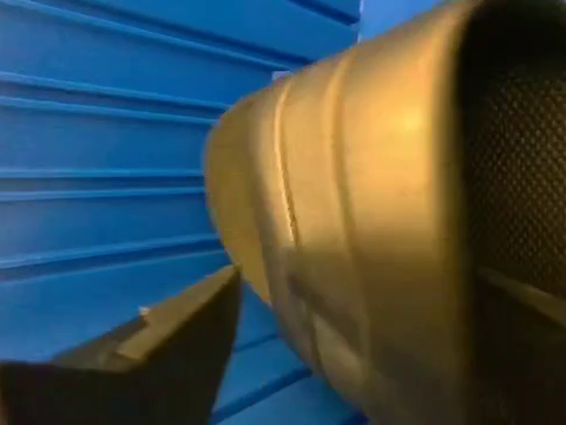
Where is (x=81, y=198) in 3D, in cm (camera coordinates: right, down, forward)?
(-7.5, -0.5, 15.1)

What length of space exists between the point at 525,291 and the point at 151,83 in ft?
0.51

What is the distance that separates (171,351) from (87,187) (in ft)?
0.35

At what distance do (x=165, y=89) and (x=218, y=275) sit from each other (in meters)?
0.10

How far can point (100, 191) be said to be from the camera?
0.15 meters

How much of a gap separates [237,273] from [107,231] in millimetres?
78

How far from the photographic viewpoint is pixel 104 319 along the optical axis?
15.1 centimetres

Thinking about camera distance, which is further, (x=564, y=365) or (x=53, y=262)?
(x=53, y=262)

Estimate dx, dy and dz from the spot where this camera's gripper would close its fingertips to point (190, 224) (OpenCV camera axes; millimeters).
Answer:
(-62, -15, 67)

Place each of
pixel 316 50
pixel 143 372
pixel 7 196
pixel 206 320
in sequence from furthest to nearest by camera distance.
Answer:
pixel 316 50
pixel 7 196
pixel 206 320
pixel 143 372

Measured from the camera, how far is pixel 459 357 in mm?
77

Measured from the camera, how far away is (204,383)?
3.24 inches

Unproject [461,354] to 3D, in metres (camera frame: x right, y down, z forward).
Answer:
(0.038, 0.030, 0.077)

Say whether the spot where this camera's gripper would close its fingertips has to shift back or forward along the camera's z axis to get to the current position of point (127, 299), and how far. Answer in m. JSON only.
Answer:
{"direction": "forward", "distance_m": 0.049}

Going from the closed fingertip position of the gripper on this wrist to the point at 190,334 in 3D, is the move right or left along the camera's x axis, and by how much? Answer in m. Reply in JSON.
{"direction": "left", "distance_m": 0.039}

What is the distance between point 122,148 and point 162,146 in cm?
1.6

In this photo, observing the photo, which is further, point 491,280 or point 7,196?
point 7,196

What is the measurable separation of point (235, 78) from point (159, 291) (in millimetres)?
104

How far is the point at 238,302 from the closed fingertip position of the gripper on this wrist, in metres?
0.03

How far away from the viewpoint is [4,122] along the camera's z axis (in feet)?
0.45

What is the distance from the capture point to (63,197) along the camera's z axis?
14.7cm

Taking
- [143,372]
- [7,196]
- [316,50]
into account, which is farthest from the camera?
[316,50]

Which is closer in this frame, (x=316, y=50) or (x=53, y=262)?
(x=53, y=262)

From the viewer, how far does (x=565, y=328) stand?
0.211 ft

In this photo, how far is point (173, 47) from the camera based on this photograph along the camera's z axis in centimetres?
17.0

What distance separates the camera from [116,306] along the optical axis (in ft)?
0.51

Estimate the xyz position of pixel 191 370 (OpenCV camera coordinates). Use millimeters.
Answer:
(-18, 31, 76)
